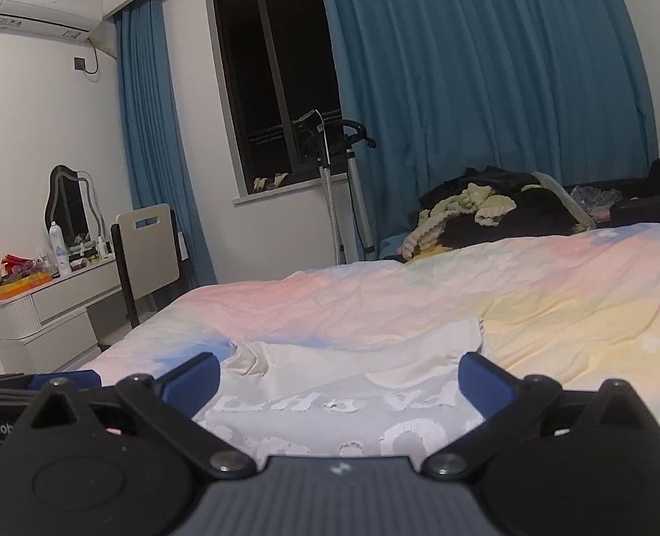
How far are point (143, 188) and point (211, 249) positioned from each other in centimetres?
58.3

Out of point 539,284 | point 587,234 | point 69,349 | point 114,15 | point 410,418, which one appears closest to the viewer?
point 410,418

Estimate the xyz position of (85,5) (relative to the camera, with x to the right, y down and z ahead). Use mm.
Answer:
(-1488, -1577, 1405)

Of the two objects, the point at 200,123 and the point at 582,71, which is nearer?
the point at 582,71

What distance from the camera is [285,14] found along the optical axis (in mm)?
1764

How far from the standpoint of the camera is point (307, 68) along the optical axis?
1.83m

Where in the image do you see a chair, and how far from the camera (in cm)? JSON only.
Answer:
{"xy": [148, 255], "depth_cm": 137.5}

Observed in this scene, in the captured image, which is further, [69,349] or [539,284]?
[69,349]

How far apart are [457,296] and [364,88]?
1.39m

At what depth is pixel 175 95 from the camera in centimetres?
195.4

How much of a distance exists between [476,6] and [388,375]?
185.4 centimetres

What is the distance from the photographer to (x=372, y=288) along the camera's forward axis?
0.71m

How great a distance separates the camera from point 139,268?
1.33 m

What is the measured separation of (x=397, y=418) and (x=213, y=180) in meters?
2.04

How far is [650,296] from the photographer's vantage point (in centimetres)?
38.6

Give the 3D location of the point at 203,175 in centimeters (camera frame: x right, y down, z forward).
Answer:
(-75.5, -55.1, 205.8)

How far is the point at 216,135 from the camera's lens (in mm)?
1977

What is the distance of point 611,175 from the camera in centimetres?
145.0
